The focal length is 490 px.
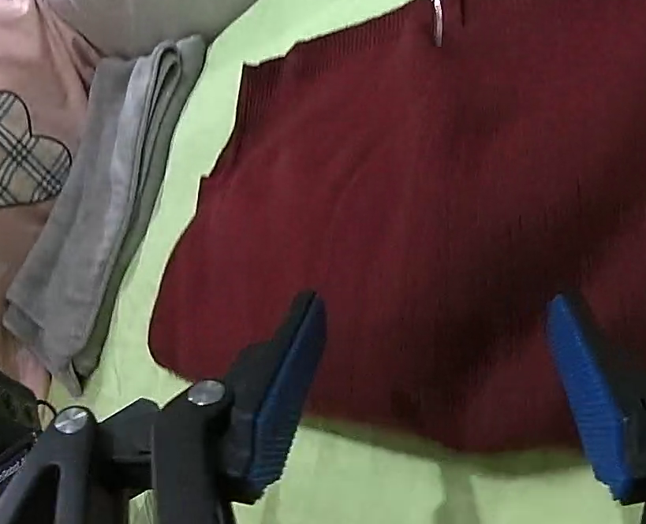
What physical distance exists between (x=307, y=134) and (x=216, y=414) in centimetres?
25.0

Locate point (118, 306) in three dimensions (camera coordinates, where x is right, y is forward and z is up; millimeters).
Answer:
(-250, 548, -62)

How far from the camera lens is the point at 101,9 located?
0.631 metres

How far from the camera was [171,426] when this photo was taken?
0.234 feet

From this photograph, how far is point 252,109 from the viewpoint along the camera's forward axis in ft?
1.267

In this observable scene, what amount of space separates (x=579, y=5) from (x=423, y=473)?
214mm

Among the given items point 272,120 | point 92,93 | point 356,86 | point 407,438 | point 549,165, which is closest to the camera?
point 549,165

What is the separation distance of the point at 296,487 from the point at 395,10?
0.295 metres

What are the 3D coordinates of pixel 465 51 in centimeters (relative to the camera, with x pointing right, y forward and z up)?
(6.9, 21.4, 10.4)

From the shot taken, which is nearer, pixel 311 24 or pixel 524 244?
pixel 524 244

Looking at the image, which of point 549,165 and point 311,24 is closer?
point 549,165

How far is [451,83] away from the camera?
0.205 m

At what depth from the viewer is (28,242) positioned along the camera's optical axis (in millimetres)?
687

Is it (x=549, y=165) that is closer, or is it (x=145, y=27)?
(x=549, y=165)

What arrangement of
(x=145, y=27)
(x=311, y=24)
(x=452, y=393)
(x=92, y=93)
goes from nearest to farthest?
1. (x=452, y=393)
2. (x=311, y=24)
3. (x=145, y=27)
4. (x=92, y=93)

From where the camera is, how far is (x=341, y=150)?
0.858 feet

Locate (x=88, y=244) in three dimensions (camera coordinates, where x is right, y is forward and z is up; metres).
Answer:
(-0.320, 0.599, 0.009)

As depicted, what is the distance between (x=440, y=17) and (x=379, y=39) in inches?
2.08

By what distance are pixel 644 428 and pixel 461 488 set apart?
118 mm

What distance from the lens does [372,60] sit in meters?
0.285

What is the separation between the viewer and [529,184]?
0.147m

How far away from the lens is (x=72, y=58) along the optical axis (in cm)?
71.9

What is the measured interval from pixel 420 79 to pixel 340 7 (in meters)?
0.208
